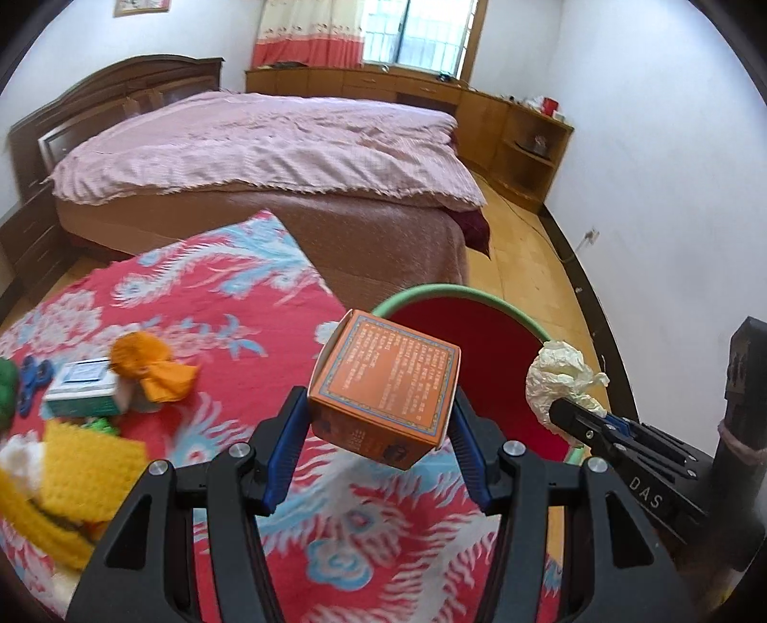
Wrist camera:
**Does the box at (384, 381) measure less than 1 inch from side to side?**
no

